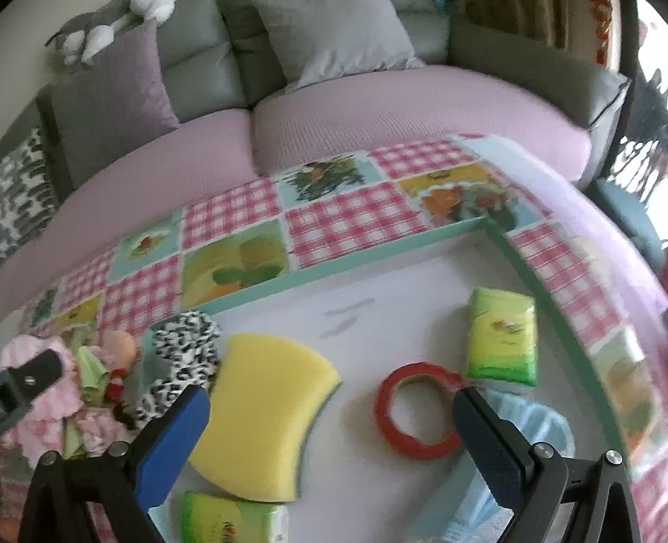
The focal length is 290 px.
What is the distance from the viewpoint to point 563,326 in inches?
5.80

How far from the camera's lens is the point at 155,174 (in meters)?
0.480

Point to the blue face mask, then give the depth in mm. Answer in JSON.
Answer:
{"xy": [464, 495], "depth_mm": 96}

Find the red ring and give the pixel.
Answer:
(416,408)

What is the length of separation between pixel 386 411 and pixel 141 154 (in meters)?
0.789

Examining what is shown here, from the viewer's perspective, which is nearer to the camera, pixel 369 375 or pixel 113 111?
pixel 369 375

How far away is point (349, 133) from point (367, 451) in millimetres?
435

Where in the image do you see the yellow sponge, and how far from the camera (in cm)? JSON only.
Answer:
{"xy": [266, 408], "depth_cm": 14.4}

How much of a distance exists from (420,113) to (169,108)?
2.111 feet

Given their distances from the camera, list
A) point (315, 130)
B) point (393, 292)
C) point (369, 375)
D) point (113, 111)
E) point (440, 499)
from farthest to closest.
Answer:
1. point (113, 111)
2. point (315, 130)
3. point (393, 292)
4. point (369, 375)
5. point (440, 499)

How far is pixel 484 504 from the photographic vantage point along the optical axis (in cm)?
8.9

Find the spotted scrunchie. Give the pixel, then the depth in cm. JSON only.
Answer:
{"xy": [184, 356], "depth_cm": 15.6}

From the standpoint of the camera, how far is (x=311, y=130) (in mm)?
464

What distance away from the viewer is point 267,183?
342mm

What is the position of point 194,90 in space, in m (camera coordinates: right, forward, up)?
(-0.408, 0.683, 0.559)

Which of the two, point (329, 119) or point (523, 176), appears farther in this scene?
point (329, 119)

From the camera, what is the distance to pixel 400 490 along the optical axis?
0.126 metres

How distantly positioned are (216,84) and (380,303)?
33.95 inches

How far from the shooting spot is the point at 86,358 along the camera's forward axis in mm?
160

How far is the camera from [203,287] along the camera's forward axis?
10.06 inches

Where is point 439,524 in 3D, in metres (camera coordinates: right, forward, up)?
(0.052, 0.093, -0.119)
